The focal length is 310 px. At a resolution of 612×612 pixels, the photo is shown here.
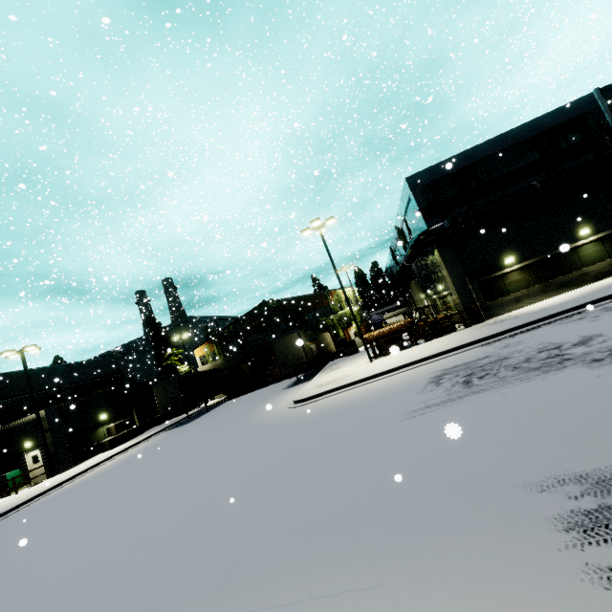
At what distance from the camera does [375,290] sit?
7925 cm

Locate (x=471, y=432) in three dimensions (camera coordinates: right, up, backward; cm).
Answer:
(341, -261, -629)

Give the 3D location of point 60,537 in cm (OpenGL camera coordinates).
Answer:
(-753, -712, -939)

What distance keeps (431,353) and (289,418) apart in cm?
750

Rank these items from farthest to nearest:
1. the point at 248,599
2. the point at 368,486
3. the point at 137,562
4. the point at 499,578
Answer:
the point at 137,562, the point at 368,486, the point at 248,599, the point at 499,578

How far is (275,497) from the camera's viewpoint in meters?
6.67

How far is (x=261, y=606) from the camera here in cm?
386

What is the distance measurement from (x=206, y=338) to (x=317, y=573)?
193ft

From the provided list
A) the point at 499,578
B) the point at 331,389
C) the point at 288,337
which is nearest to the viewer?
the point at 499,578

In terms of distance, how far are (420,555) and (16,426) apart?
32.3m

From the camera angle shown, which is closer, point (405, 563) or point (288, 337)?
point (405, 563)

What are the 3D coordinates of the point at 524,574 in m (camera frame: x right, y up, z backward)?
(2.16, -2.66, -3.03)

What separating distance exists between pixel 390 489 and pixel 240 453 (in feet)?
24.0

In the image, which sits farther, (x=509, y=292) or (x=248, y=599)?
(x=509, y=292)

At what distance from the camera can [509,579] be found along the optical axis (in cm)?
304

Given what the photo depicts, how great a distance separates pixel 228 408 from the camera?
26516 mm

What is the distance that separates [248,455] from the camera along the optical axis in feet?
34.7

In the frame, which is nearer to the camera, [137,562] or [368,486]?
[368,486]

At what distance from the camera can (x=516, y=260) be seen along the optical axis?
64.9 feet

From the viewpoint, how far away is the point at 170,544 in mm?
6352

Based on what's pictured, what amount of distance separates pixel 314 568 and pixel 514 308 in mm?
20760

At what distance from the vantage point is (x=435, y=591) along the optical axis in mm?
3197

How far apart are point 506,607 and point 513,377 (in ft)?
22.9
